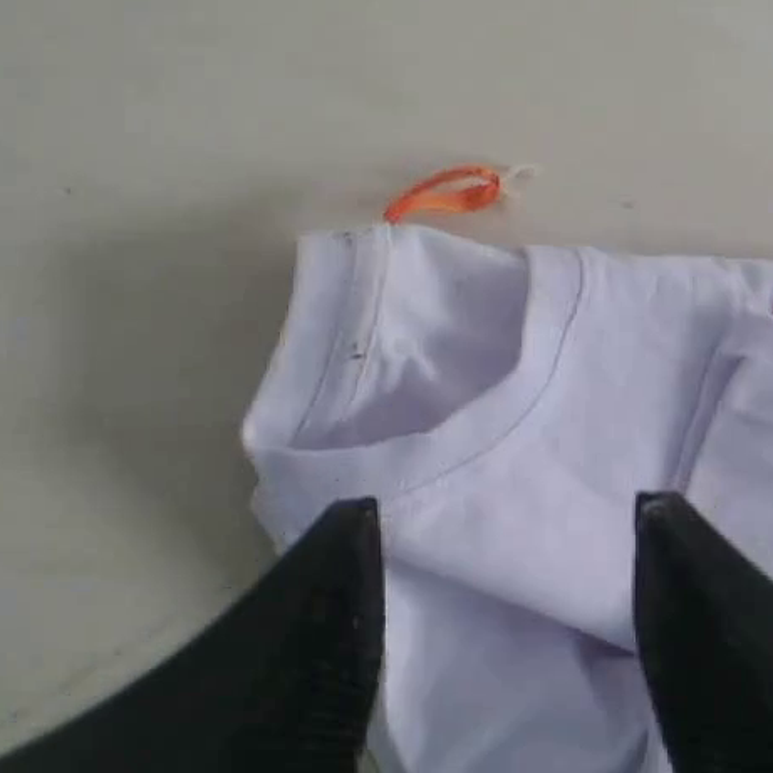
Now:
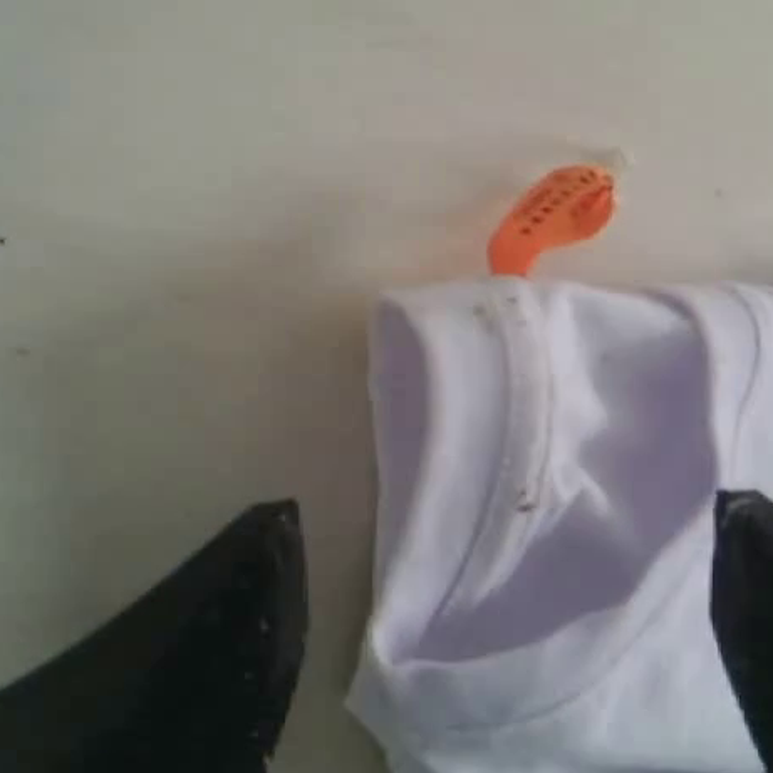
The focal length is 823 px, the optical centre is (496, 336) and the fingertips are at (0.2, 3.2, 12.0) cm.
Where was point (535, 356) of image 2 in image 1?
[375, 261]
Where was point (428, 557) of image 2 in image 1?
[286, 381]
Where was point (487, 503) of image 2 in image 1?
[330, 351]
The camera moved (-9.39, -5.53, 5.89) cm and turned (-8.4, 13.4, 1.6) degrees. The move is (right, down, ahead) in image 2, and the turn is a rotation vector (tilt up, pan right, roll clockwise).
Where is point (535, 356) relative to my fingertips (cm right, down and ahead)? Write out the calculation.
Match in image 1: (375, 261)
Lens distortion: small
Corrected for the turn = (375, 261) rotated by (8.4, -13.4, -1.6) degrees = (157, 134)
Parallax in x = 157 - 535 = -378 px
Pixels from centre = 157 - 496 = -339 px
Depth = (focal length * move right - pixels from centre * move ahead) / parallax = (823 * (-9.39) - (-339) * 5.89) / (-378) = (-7727.97 - (-1996.71)) / (-378) = -5731.26 / (-378) = 15.2 cm
Right of the camera = (x - centre x) * depth / focal length = (535 - 496) * 15.2 / 823 = 0.7 cm
Down from the camera = (y - centre y) * depth / focal length = (356 - 336) * 15.2 / 823 = 0.4 cm
From the fingertips = (right, down, depth) - fingertips = (0.7, 0.4, 15.2) - (0.2, 3.2, 12.0) = (0.5, -2.8, 3.2) cm
Between the fingers? no
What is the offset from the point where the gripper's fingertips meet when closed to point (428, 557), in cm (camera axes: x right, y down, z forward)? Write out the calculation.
Match in image 1: (286, 381)
Lens distortion: small
Corrected for the turn = (286, 381) rotated by (8.4, -13.4, -1.6) degrees = (62, 267)
Parallax in x = 62 - 428 = -366 px
Pixels from centre = 62 - 496 = -434 px
Depth = (focal length * move right - pixels from centre * move ahead) / parallax = (823 * (-9.39) - (-434) * 5.89) / (-366) = (-7727.97 - (-2556.26)) / (-366) = -5171.71 / (-366) = 14.1 cm
Right of the camera = (x - centre x) * depth / focal length = (428 - 496) * 14.1 / 823 = -1.2 cm
Down from the camera = (y - centre y) * depth / focal length = (557 - 336) * 14.1 / 823 = 3.8 cm
From the fingertips = (right, down, depth) - fingertips = (-1.2, 3.8, 14.1) - (0.2, 3.2, 12.0) = (-1.4, 0.6, 2.1) cm
Between the fingers? no
